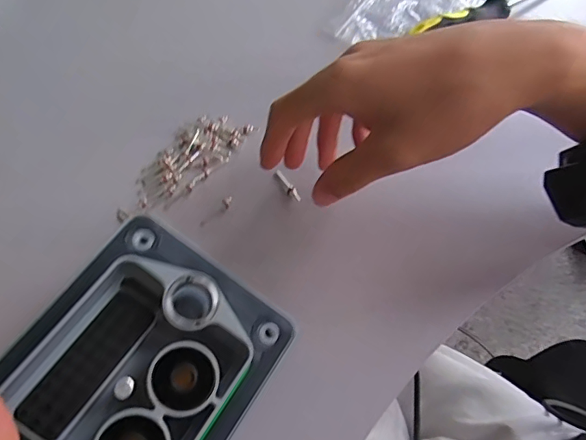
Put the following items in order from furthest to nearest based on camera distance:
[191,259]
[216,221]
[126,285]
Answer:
[216,221] > [191,259] > [126,285]

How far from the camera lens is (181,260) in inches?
9.91

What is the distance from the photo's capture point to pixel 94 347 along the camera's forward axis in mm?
246

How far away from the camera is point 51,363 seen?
21.2 centimetres

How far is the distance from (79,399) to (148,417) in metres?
0.064

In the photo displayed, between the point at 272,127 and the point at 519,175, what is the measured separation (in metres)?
0.188

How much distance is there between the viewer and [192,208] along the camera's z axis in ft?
1.054

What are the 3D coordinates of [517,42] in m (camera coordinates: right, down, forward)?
(0.097, -0.076, 0.199)

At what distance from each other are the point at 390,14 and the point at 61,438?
385 millimetres

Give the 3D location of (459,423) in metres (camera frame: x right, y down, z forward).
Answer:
(0.140, 0.171, 0.390)

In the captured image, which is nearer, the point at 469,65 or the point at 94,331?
the point at 469,65

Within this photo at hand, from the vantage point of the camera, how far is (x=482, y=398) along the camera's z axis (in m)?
0.407

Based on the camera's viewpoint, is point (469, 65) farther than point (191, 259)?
No

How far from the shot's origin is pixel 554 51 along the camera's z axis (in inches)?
7.62

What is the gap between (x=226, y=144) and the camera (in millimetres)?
343

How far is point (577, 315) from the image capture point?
1.062m

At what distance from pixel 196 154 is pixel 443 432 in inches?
11.99

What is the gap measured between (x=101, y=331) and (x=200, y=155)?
0.144m

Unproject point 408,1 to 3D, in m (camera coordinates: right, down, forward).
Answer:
(0.101, -0.190, 0.403)

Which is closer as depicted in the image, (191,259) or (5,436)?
(5,436)

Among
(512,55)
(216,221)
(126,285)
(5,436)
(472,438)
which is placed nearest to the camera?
(5,436)

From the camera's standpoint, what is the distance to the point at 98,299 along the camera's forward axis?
22.3 centimetres

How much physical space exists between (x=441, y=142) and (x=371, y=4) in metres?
0.240
